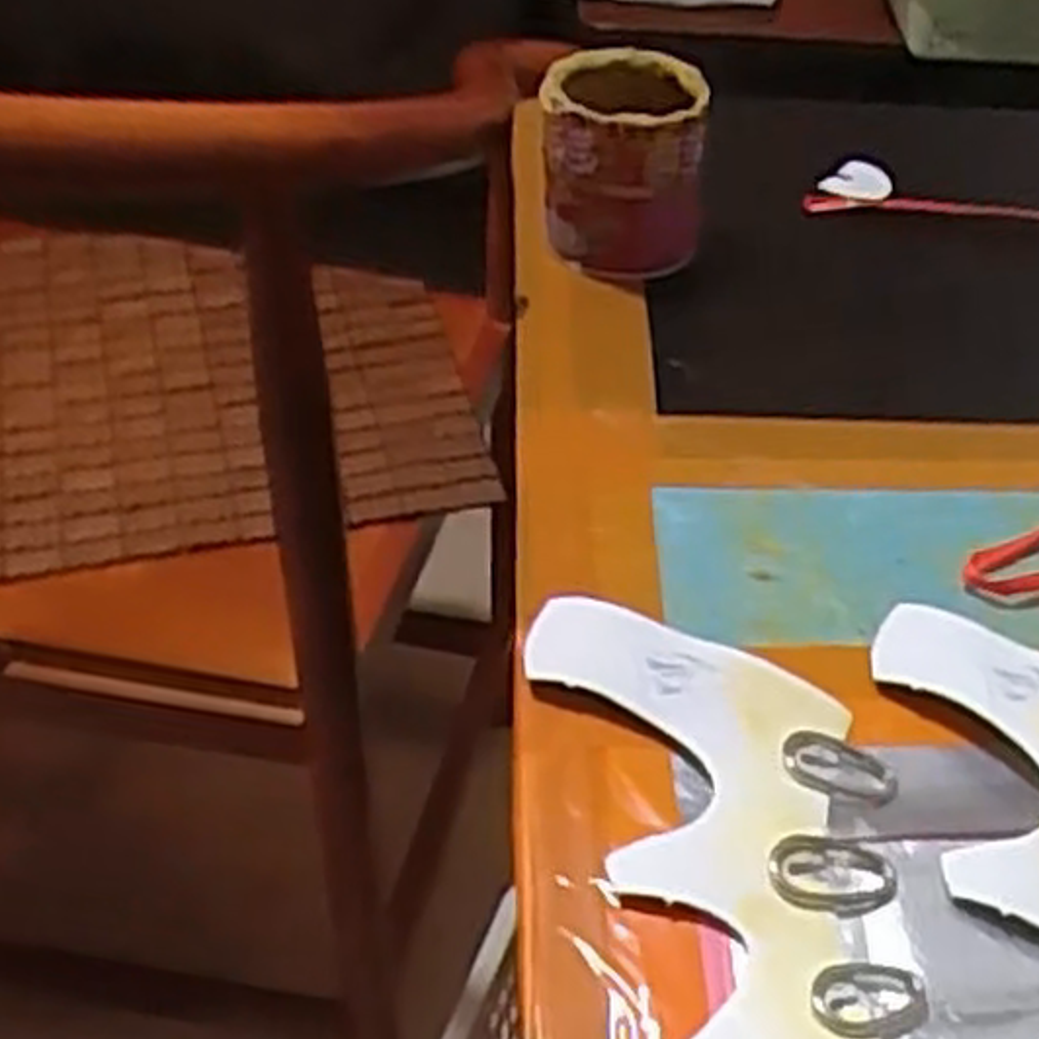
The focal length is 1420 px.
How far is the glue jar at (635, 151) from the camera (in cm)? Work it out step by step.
Edges: (623, 48), (623, 282)
Real span ≈ 9.8 cm
Span in pixels = 282 - 48 = 234 px
Distance from the camera = focal length × real span / span in pixels = 1420 × 9.8 / 234 = 59.5 cm
